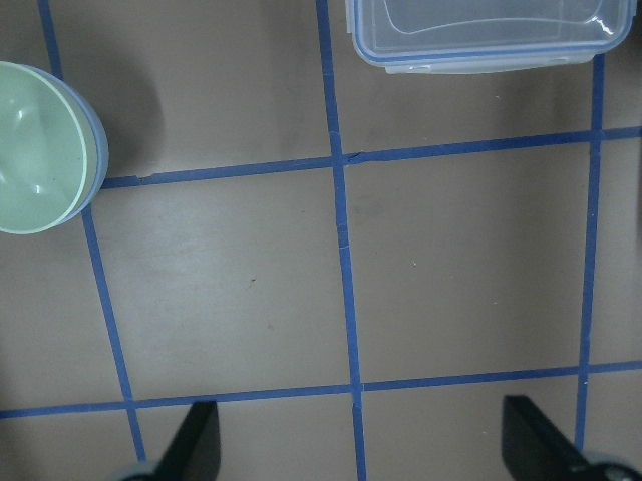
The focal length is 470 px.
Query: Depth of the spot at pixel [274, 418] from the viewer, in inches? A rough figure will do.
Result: 20 inches
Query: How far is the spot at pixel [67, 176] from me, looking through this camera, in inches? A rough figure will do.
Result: 17 inches
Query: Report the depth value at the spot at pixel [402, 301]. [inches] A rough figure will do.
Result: 18 inches
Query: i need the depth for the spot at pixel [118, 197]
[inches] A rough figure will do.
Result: 18 inches
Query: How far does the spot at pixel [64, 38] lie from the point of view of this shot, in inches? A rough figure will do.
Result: 16 inches
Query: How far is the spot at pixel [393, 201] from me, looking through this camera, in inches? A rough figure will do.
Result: 17 inches
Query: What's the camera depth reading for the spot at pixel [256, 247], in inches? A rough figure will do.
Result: 18 inches
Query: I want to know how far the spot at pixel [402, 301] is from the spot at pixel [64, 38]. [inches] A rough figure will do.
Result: 16 inches
